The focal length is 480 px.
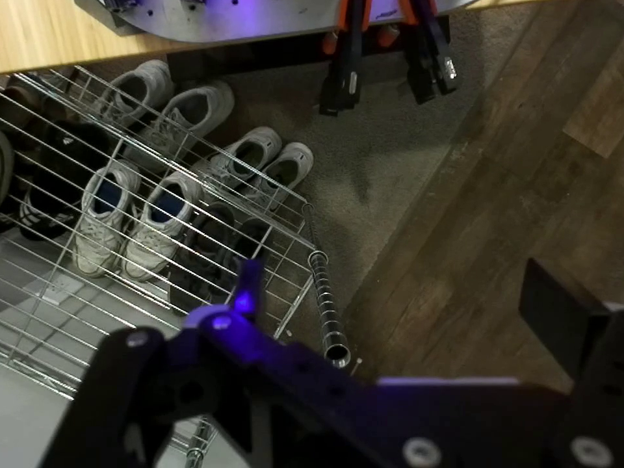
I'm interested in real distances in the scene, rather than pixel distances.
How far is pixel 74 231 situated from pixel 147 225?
0.155m

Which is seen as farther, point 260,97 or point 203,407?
point 260,97

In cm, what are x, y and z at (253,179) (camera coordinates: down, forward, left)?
(-13.6, 119.0, 14.6)

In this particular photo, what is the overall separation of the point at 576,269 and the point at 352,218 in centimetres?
67.7

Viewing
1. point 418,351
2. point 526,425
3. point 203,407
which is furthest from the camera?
point 418,351

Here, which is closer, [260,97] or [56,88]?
[56,88]

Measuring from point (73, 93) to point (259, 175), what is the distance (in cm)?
49.8

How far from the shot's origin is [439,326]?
1426 mm

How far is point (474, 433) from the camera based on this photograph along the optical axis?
84 millimetres

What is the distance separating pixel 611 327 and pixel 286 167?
3.682ft

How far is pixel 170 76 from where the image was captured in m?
1.221

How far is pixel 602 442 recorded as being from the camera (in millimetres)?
71

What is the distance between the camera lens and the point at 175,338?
118 millimetres

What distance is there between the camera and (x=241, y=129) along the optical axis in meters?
1.277

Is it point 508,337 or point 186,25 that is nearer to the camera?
point 186,25

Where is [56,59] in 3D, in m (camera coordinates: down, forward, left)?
(-0.194, 0.528, 0.284)

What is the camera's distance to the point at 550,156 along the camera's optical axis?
4.362ft

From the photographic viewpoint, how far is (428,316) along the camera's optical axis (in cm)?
141.8

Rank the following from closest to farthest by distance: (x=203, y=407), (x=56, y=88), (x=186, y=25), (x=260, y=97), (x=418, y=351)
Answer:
(x=203, y=407)
(x=186, y=25)
(x=56, y=88)
(x=260, y=97)
(x=418, y=351)

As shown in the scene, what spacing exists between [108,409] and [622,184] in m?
1.569

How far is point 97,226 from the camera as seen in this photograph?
42.08 inches

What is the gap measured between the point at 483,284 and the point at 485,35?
685 mm

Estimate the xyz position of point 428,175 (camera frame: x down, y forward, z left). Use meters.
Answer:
(-0.163, 1.327, -0.321)
